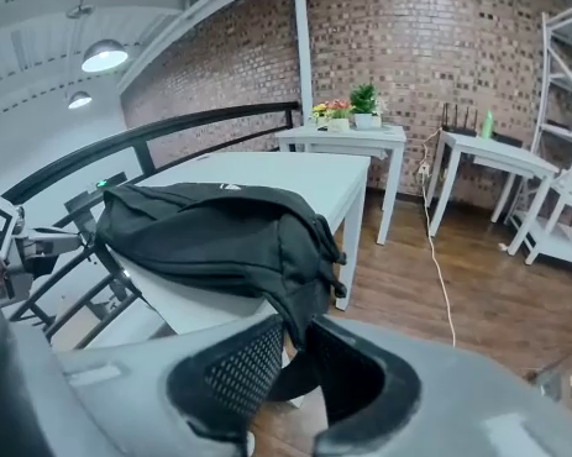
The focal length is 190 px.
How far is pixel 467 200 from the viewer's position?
1322 millimetres

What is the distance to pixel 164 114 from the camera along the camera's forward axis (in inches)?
113.09

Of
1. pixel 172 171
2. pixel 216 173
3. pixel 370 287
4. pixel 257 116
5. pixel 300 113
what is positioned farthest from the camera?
pixel 257 116

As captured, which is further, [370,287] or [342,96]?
[342,96]

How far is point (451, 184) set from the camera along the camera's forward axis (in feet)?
3.070

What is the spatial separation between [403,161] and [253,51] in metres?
2.007

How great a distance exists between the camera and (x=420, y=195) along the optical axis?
5.155ft

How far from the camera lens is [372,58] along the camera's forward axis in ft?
3.773

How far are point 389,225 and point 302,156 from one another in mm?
1175

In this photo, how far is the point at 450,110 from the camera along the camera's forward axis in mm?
1050

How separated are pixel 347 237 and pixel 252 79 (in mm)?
2192

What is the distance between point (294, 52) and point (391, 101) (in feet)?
3.515

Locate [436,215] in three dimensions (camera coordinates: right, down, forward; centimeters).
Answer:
(108.1, -8.8, 110.1)

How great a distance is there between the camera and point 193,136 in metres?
2.821

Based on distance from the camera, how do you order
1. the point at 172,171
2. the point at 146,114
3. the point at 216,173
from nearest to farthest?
the point at 216,173
the point at 172,171
the point at 146,114

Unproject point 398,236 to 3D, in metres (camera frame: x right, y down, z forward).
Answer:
(0.866, 0.067, 1.294)

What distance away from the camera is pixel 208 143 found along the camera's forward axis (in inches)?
108.53

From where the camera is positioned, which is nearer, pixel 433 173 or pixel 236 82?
pixel 433 173

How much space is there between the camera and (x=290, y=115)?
5.547ft

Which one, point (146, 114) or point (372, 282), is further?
point (146, 114)

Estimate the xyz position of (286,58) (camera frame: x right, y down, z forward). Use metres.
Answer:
(-0.025, -1.742, 1.502)

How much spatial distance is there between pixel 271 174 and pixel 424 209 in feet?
5.608

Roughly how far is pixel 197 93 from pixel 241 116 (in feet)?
6.217
